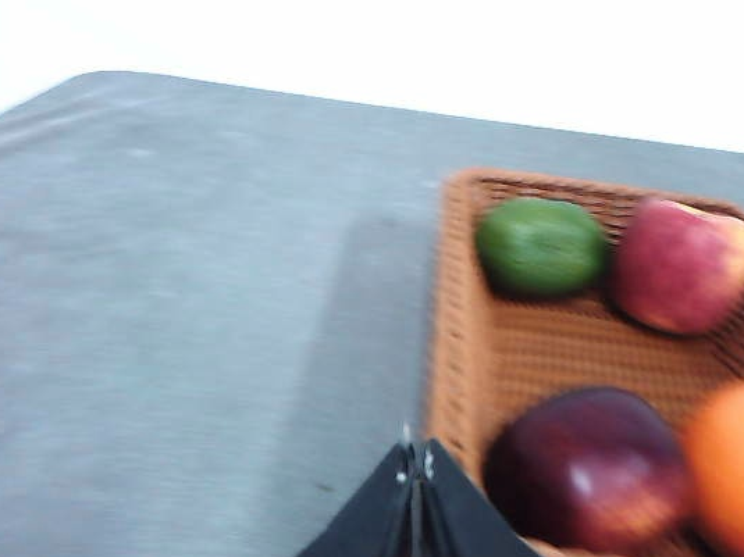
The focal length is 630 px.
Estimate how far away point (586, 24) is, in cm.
65.5
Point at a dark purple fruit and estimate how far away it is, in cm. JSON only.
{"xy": [593, 470], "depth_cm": 19.8}
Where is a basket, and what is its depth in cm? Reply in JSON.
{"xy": [545, 360], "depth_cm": 33.4}
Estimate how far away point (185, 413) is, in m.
0.29
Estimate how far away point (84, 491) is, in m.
0.25
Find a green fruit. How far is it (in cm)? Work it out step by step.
Location: (543, 247)
Endpoints: (541, 199), (541, 297)
Size in the image = 297 - 199 = 98 px
True size: about 5.7 cm
Depth = focal length * true size / size in the image = 630 * 5.7 / 98 = 36.6 cm
